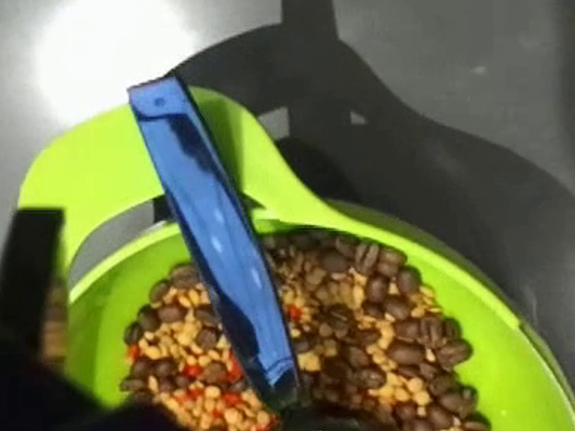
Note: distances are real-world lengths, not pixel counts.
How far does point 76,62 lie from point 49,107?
0.021m

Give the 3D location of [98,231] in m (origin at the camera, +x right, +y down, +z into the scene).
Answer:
(-0.064, 0.006, 0.363)

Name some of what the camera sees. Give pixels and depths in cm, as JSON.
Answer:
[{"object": "black spoon", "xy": [225, 249], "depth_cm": 32.1}]

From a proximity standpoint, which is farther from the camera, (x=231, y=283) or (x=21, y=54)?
(x=21, y=54)

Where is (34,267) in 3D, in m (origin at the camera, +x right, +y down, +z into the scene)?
(-0.031, 0.006, 0.133)

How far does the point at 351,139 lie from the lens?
16.00 inches

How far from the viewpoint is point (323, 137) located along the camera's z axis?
0.407m

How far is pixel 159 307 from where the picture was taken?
0.402 m

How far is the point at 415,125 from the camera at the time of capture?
0.402 meters

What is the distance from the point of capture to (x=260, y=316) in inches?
13.33

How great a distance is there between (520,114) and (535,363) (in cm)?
9.2

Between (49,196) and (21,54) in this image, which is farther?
(21,54)

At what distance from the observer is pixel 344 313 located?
1.329ft

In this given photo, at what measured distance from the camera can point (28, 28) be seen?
406 mm

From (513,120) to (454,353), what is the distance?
0.281ft

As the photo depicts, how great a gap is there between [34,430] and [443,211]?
323mm

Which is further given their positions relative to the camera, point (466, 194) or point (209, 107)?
point (466, 194)

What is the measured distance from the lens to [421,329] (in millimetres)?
399
